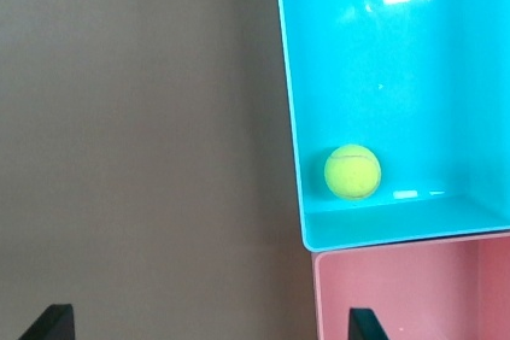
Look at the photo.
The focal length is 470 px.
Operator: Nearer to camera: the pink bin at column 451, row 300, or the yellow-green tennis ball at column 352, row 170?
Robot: It's the yellow-green tennis ball.
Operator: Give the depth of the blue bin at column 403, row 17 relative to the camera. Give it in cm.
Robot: Estimated at 55.8 cm.
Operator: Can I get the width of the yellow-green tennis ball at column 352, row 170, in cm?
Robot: Somewhere near 6.2 cm.
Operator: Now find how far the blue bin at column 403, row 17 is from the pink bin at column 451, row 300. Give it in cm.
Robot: The distance is about 37.0 cm.
